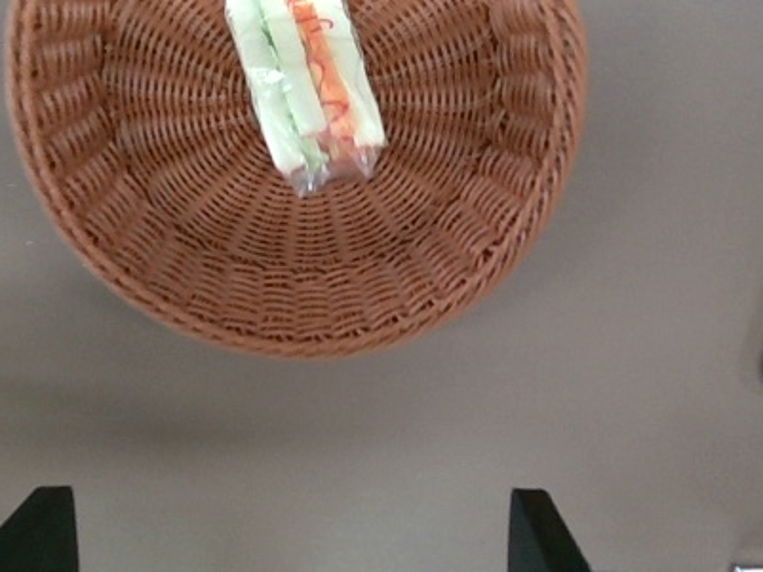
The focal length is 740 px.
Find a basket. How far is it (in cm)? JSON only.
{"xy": [120, 204], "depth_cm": 42.9}
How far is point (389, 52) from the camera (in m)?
0.40
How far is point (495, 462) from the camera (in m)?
0.55
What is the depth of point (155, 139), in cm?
42.6
